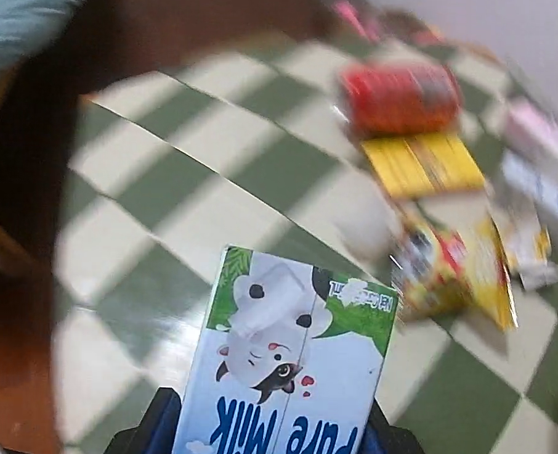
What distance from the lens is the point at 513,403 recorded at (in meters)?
0.27

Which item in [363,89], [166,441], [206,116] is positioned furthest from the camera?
[206,116]

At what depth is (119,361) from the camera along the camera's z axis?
11.74 inches

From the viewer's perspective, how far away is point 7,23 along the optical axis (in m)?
0.63

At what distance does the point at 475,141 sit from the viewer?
438mm

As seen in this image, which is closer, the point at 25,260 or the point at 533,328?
the point at 533,328

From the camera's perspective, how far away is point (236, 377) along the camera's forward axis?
9.3 cm

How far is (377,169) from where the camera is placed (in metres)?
0.39

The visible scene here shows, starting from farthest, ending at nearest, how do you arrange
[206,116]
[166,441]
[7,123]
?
[7,123] → [206,116] → [166,441]

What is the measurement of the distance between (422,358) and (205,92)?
1.389ft

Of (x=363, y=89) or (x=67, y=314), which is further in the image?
(x=363, y=89)

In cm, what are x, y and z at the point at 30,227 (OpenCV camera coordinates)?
(-71.5, -2.8, 92.5)

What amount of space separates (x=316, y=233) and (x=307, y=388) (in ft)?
0.91

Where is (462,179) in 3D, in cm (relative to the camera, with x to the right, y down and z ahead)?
(20.4, -6.1, 38.7)

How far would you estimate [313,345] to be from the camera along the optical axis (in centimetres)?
9.6

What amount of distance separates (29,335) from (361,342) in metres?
0.94

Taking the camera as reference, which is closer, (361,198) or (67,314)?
(67,314)

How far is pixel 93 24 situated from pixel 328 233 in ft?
6.57

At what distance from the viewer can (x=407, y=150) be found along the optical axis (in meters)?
0.41

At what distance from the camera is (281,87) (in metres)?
0.49

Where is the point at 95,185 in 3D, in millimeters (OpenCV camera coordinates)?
(-215, -56, 410)

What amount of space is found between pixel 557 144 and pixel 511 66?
1.876ft

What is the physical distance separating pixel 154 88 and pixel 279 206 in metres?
0.29
